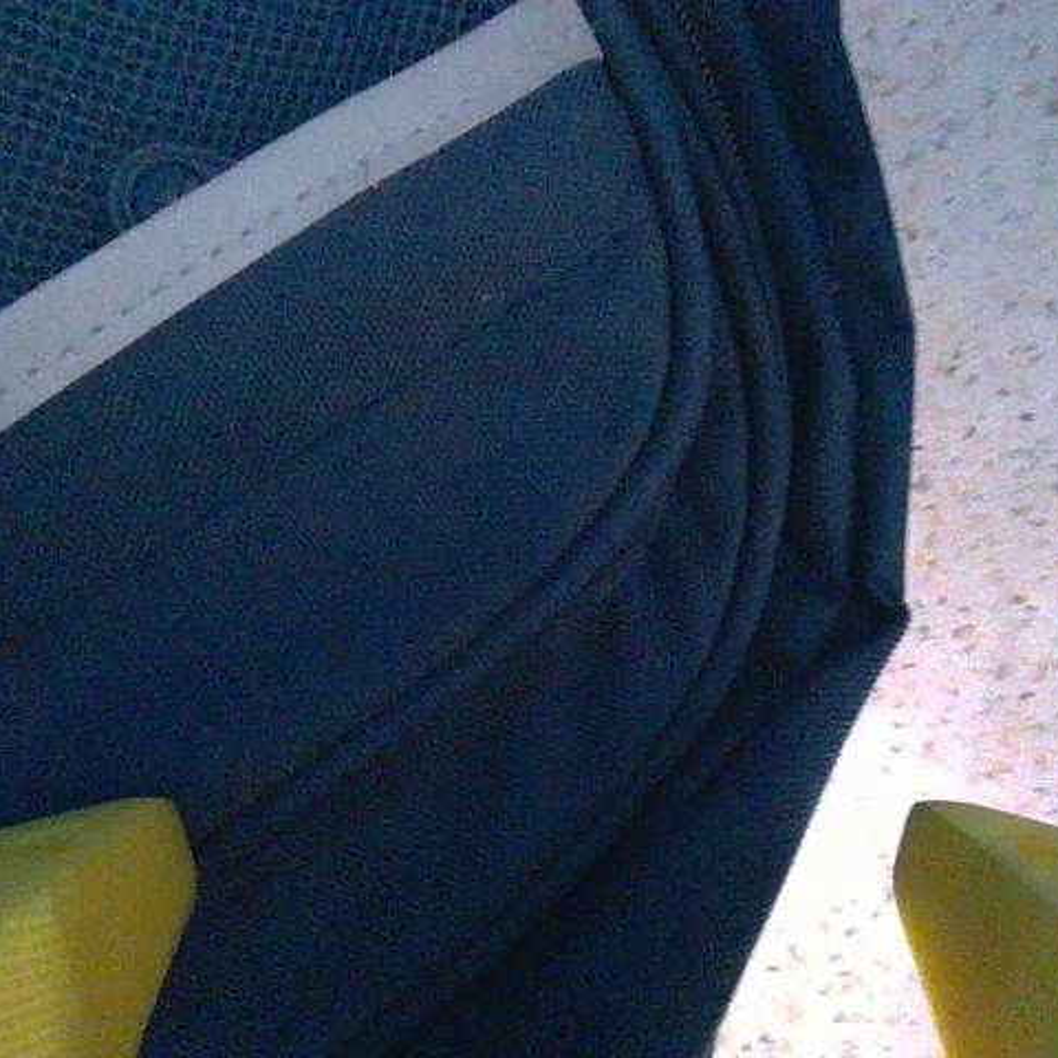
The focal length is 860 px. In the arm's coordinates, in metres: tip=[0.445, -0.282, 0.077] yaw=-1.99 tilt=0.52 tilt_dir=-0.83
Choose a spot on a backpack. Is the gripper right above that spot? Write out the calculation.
Backpack: pixel (371, 508)
Where the gripper would land: (496, 777)
Gap right in the image ≈ -0.018 m
Gap up in the image ≈ 0.037 m
Image right, in the arm's axes = (cos(yaw), sin(yaw)) = (cos(-1.99), sin(-1.99)) = (-0.407, -0.913)
Image up, in the arm's axes = (-sin(yaw), cos(yaw)) = (0.913, -0.407)
Move = gap right * image right + gap up * image up = -0.018 * (-0.407, -0.913) + 0.037 * (0.913, -0.407) = (0.041, 0.001) m
Target = tip + move = (0.445, -0.282) + (0.041, 0.001) = (0.486, -0.281) m
Distance to move = sqrt(0.041^2 + 0.001^2) = 0.041 m
Lined up (within 0.02 m)? 0.041 >= 0.02, so no
